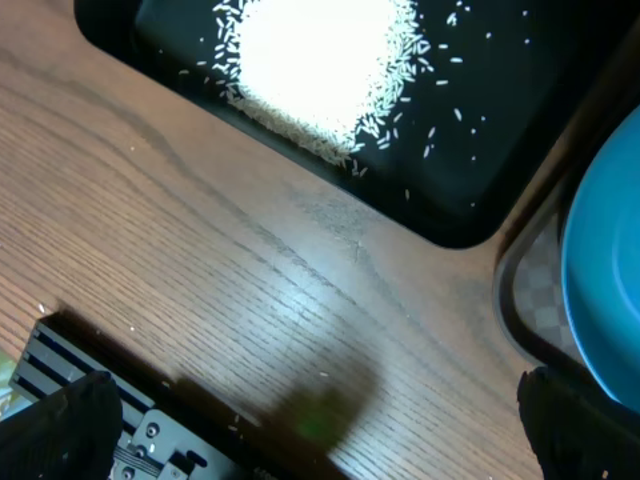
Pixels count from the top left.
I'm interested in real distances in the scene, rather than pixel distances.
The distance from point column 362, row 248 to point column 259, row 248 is 6.8 centimeters.
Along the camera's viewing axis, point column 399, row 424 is 28.2 centimeters out.
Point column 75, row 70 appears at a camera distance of 29.6 centimeters.
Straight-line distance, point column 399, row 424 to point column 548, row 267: 13.6 centimeters.
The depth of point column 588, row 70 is 23.3 centimeters.
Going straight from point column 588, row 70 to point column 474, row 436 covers 22.6 centimeters.
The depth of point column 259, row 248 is 28.7 centimeters.
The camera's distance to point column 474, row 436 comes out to 27.4 centimeters.
